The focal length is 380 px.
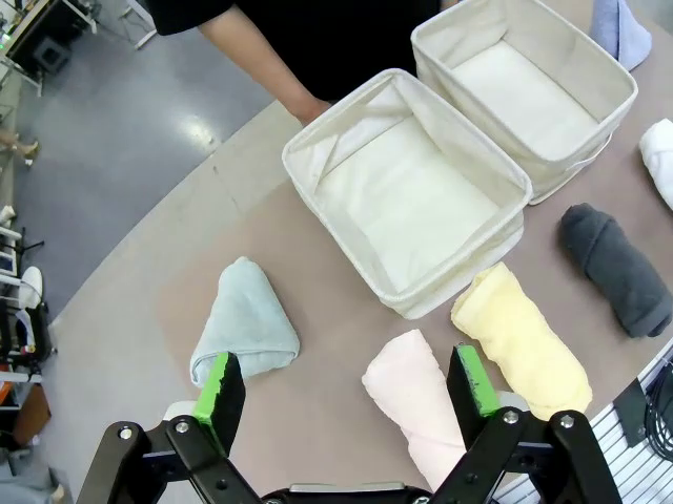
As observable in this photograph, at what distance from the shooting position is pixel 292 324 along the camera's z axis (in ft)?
1.890

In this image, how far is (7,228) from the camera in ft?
8.486

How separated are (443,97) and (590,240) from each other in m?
0.282

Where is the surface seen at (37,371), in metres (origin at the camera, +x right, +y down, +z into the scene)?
(-2.061, 0.795, 1.976)

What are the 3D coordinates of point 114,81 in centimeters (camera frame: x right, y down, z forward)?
(-178.8, -141.9, 249.3)

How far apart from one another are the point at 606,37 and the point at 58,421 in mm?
3028

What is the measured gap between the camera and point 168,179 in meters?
1.967

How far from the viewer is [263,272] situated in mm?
612

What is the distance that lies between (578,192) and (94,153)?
2.872 metres

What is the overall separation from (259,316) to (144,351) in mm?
1531

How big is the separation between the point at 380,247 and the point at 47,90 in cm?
449.5

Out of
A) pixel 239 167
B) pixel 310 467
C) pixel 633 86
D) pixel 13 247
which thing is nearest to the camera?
pixel 633 86

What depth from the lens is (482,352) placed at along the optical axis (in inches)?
18.84

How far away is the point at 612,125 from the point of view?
0.388m

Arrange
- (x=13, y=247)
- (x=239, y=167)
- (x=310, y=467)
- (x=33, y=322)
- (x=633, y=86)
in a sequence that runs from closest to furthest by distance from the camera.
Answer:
1. (x=633, y=86)
2. (x=310, y=467)
3. (x=239, y=167)
4. (x=33, y=322)
5. (x=13, y=247)

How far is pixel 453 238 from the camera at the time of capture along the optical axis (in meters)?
0.523

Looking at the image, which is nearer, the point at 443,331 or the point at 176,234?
the point at 443,331

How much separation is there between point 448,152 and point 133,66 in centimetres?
293.9

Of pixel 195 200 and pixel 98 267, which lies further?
pixel 98 267

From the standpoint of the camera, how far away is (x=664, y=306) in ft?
1.140

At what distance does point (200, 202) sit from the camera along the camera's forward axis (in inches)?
72.21

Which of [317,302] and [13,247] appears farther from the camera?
[13,247]

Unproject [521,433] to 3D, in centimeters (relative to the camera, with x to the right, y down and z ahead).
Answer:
(4.9, 4.7, 8.5)
